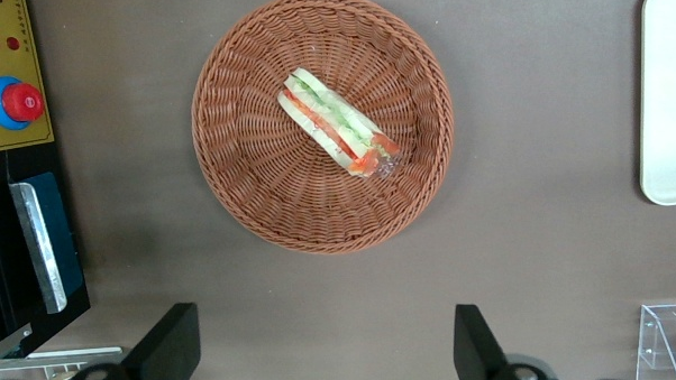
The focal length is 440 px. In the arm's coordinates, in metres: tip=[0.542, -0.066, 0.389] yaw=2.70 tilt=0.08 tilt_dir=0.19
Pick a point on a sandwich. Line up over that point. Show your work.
Sandwich: pixel (335, 122)
Going straight down, the gripper lands at: (365, 168)
Gap right in the picture: about -0.031 m
Gap up in the picture: about 0.043 m
Picture right, in the arm's axes = (cos(yaw), sin(yaw)) = (cos(2.70), sin(2.70)) = (-0.904, 0.427)
Picture up, in the arm's axes = (-sin(yaw), cos(yaw)) = (-0.427, -0.904)
Move = gap right * picture right + gap up * picture up = -0.031 * (-0.904, 0.427) + 0.043 * (-0.427, -0.904) = (0.010, -0.052) m
Target = tip + move = (0.542, -0.066) + (0.010, -0.052) = (0.552, -0.118) m
Length of the move = sqrt(0.010^2 + (-0.052)^2) = 0.053 m
Lined up to begin with (within 0.02 m)? 0.053 >= 0.02, so no
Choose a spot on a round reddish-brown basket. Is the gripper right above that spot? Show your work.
Round reddish-brown basket: pixel (248, 154)
Going straight down, the gripper lands at: (365, 168)
Gap right in the picture: about -0.150 m
Gap up in the picture: about -0.005 m (measured in the arm's xy plane; from this camera angle, the point appears above the landing spot)
Picture right, in the arm's axes = (cos(yaw), sin(yaw)) = (cos(2.70), sin(2.70)) = (-0.904, 0.427)
Picture up, in the arm's axes = (-sin(yaw), cos(yaw)) = (-0.427, -0.904)
Move = gap right * picture right + gap up * picture up = -0.150 * (-0.904, 0.427) + (-0.005) * (-0.427, -0.904) = (0.138, -0.060) m
Target = tip + move = (0.542, -0.066) + (0.138, -0.060) = (0.680, -0.126) m
Length of the move = sqrt(0.138^2 + (-0.060)^2) = 0.150 m
Lined up (within 0.02 m)? 0.150 >= 0.02, so no
